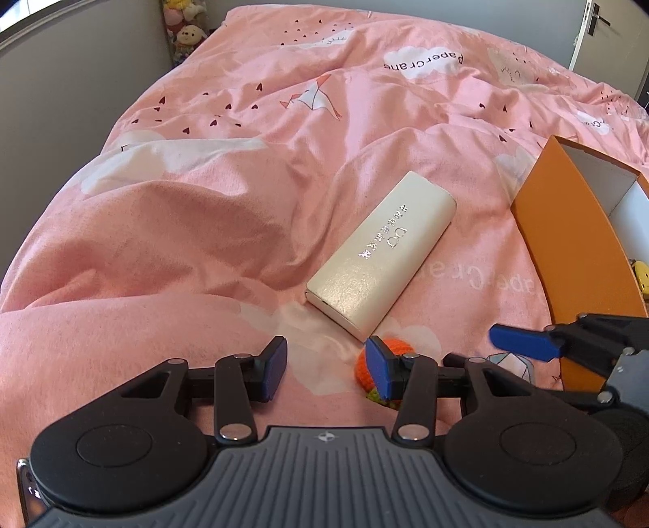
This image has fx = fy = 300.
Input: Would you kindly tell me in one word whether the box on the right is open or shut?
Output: Open
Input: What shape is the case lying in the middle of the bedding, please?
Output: It is a long rectangular block with rounded edges.
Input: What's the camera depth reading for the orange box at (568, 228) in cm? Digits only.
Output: 21
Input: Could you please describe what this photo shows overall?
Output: A black gripper with blue fingertip pads is positioned over a bed with pink patterned bedding. A cream-coloured case lies in the middle, with a small orange object just beyond the gripper and an orange box on the right. Grey walls and part of a white door are visible in the background.
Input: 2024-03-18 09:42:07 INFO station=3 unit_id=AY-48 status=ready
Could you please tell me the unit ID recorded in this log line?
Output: The unit ID recorded is AY-48.
